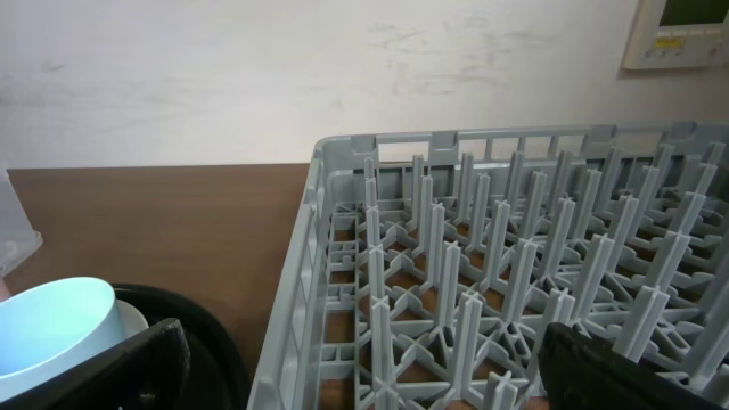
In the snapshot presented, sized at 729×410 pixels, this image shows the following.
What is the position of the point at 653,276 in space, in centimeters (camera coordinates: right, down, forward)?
(25.9, 6.4, 32.5)

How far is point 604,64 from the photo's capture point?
55.3 centimetres

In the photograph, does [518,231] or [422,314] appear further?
[518,231]

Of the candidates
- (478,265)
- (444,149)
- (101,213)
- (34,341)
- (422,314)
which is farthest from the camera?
(101,213)

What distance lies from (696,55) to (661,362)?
0.512 meters

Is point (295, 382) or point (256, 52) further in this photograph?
point (256, 52)

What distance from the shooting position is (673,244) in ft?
1.023

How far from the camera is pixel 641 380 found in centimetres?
6.4

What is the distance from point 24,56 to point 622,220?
849 mm

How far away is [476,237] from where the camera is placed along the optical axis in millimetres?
397

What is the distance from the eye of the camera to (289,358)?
0.194 meters

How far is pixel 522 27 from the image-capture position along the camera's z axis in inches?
21.03

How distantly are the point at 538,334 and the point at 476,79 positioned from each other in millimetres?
413

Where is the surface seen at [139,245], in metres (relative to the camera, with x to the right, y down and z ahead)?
(-0.271, 0.051, 0.449)

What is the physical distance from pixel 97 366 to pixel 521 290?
28.7 cm

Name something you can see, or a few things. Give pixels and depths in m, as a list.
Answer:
- blue cup (51, 330): 0.229 m

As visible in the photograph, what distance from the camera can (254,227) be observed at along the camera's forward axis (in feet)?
1.557

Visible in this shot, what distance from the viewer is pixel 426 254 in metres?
0.384
